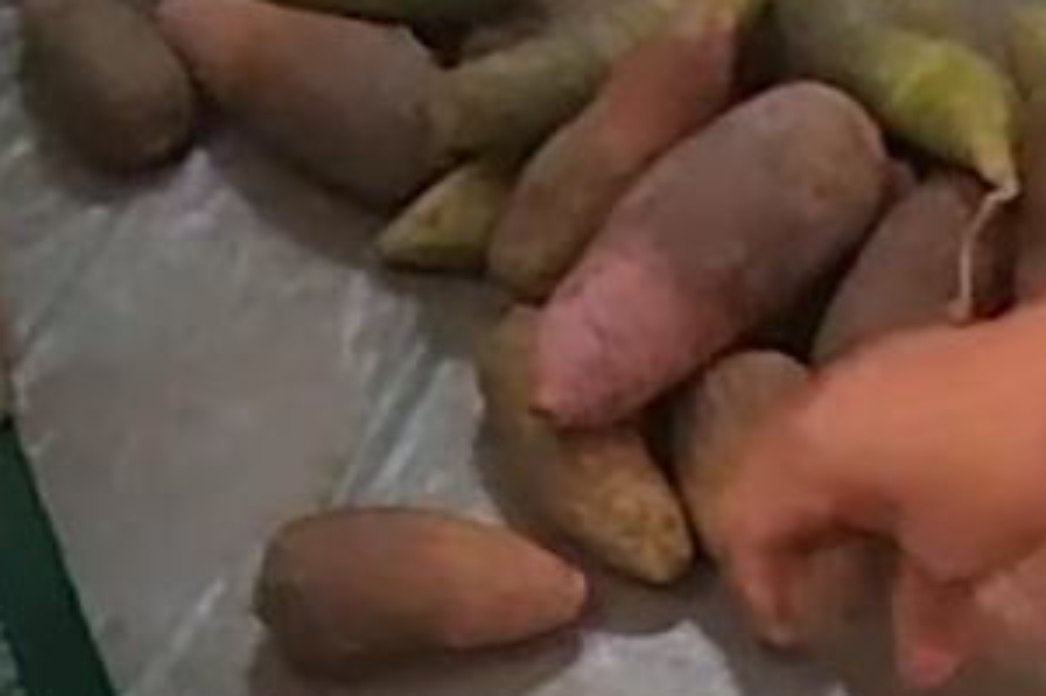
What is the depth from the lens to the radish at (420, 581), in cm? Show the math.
Opposite edges: (259, 620), (574, 567)
Physical span across the view ≈ 13.5 cm
Span in the image = sqrt((574 - 259)^2 + (620 - 567)^2) = 319 px
Focal length ≈ 1990 px
Depth = focal length * physical span / span in the image = 1990 * 13.5 / 319 = 84.2 cm
